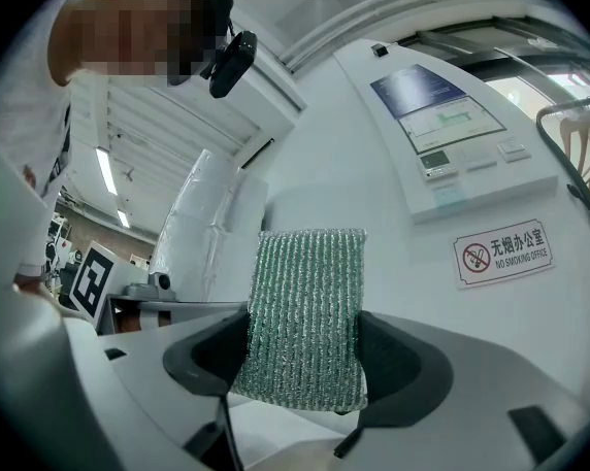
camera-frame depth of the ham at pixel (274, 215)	Not found.
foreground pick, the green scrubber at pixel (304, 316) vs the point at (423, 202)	The green scrubber at pixel (304, 316).
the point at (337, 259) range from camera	9.3 cm.
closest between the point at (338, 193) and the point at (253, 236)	The point at (338, 193).
